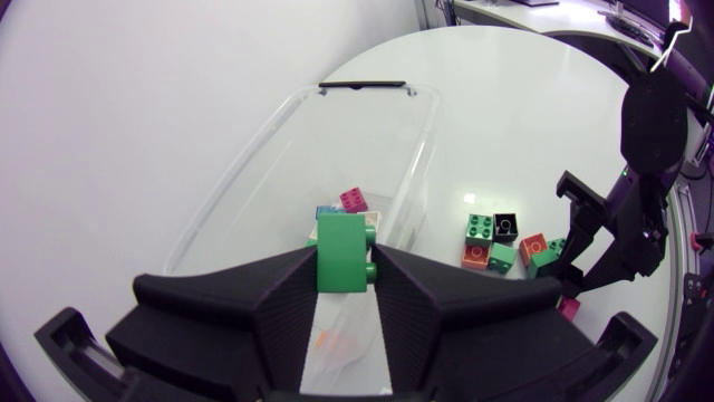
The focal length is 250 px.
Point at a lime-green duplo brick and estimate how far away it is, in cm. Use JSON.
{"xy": [480, 228], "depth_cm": 25.8}
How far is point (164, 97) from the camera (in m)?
0.359
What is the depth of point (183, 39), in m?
0.354
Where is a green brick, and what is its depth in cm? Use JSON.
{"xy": [346, 271], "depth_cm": 9.0}
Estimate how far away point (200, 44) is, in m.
0.387
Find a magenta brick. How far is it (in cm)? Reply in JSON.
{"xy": [353, 200], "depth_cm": 36.6}
